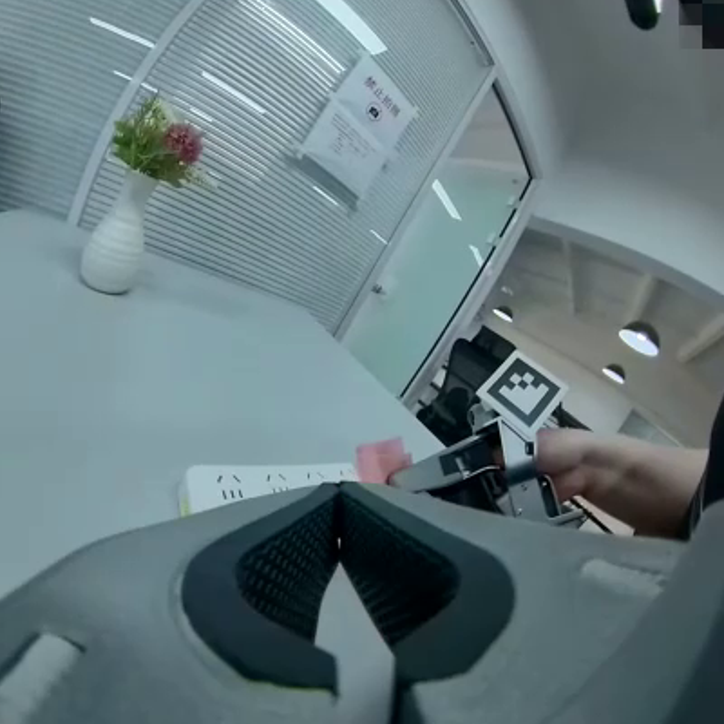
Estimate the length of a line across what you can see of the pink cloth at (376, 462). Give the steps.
Real size ≈ 5.7 cm
Edges: (358, 466), (409, 456)
Size in the image = √((409 - 358)² + (466 - 456)²) = 52 px
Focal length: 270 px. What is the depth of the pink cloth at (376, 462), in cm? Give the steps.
Distance = focal length × real size / size in the image = 270 × 5.7 / 52 = 29.6 cm
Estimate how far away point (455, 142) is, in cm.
113.3
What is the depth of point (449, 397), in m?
1.689
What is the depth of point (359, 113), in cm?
84.7
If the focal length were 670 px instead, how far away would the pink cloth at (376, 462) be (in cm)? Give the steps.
Distance = focal length × real size / size in the image = 670 × 5.7 / 52 = 73.4 cm
